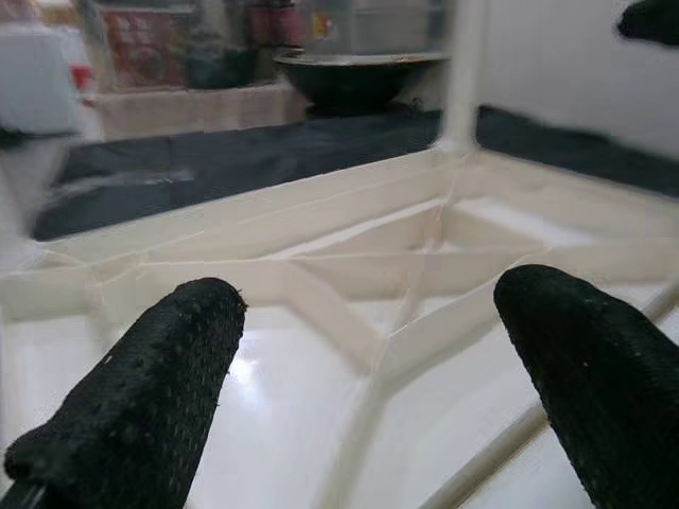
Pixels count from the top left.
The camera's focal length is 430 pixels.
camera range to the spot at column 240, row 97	1.150 metres.
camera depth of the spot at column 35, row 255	0.292 metres.
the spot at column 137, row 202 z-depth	0.466 metres.
